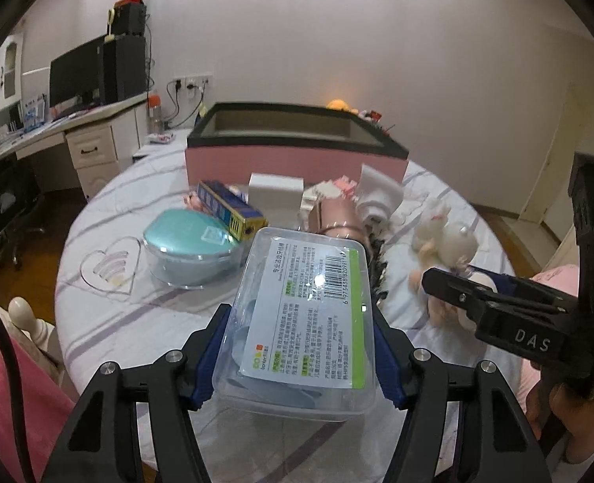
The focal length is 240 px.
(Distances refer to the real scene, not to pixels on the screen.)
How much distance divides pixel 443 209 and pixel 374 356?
0.168 meters

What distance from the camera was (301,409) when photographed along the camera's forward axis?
0.227 feet

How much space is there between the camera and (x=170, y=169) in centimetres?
27.8

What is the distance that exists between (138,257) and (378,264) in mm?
190

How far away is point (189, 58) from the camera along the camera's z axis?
97.9 cm

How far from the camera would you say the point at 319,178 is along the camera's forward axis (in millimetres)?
284

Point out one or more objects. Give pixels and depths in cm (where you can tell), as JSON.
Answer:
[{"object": "rose-gold case", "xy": [338, 217], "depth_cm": 17.4}, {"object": "clear box", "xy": [301, 320]}, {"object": "bed", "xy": [143, 320], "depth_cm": 12.6}, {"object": "pink bin", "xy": [297, 142], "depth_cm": 25.2}]

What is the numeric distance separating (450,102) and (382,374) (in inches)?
75.84

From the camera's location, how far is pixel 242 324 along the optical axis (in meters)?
0.087

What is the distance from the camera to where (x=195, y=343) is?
77 mm

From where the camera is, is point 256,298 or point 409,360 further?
point 256,298

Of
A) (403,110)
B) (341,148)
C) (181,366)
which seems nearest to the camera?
(181,366)

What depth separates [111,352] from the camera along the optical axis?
0.104m

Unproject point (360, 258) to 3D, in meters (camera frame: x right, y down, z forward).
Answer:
(0.032, 0.008, 0.119)

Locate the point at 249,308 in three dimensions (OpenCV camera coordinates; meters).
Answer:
(-0.019, 0.026, 0.092)

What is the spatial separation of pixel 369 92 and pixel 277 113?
1.175m

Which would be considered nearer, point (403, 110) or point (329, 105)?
point (329, 105)

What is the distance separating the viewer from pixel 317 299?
0.326 feet
